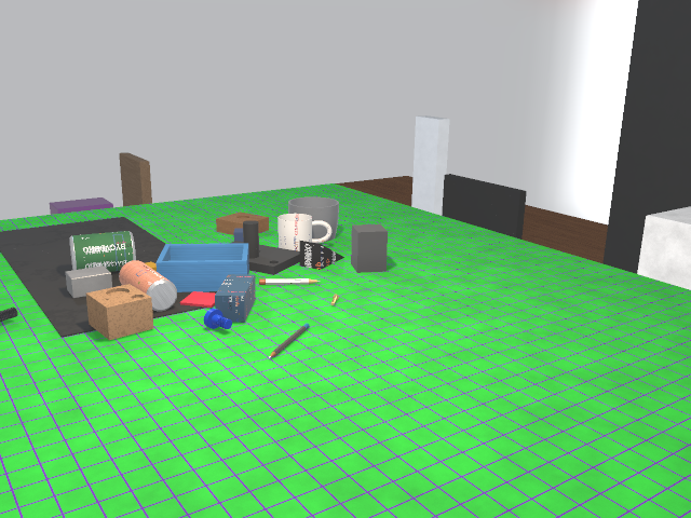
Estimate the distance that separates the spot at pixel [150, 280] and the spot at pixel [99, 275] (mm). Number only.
128
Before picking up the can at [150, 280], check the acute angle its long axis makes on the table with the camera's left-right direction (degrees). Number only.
54
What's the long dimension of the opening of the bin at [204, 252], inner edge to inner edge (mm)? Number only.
137
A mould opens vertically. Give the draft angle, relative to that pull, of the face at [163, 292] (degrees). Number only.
0
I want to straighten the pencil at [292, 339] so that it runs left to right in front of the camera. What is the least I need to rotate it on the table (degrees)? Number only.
68
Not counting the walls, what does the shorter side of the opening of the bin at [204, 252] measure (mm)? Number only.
98
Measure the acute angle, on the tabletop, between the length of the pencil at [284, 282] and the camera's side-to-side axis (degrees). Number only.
6
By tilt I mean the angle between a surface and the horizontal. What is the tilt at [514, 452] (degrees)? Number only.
0
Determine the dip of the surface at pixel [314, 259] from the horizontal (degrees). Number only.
90
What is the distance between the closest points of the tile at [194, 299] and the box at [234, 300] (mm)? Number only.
13
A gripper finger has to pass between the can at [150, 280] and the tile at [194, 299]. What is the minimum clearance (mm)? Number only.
15
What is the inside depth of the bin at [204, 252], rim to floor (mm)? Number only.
46
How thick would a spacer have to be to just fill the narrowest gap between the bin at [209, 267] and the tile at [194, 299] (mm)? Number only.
9
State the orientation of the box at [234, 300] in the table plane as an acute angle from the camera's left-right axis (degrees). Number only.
88
